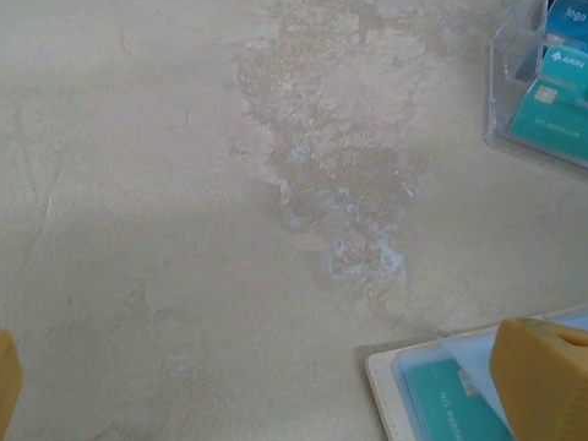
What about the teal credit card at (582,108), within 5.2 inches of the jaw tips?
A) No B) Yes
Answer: A
